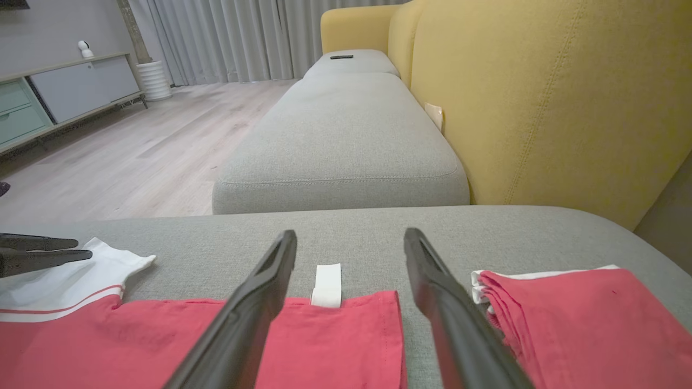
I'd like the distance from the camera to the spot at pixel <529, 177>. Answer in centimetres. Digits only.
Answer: 45.4
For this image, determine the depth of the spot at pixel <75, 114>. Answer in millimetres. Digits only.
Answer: 1849
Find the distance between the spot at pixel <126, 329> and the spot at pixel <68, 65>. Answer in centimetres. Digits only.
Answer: 265.8
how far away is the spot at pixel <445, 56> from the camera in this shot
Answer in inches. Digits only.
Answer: 31.1
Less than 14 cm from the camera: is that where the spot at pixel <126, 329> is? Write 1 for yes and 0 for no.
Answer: 0
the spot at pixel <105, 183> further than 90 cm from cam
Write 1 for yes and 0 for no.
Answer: 1
